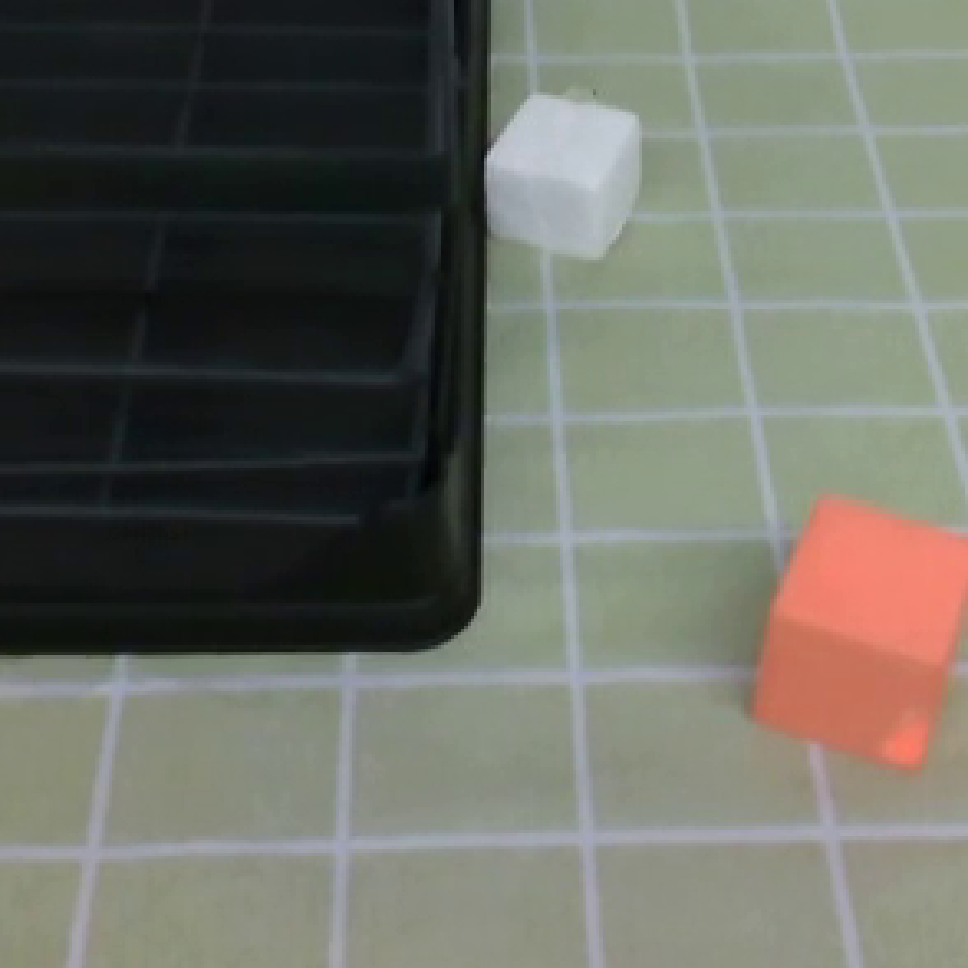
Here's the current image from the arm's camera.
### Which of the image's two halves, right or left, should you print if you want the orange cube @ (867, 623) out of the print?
left

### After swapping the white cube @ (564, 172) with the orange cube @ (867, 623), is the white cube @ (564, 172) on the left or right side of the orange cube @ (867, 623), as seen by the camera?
right

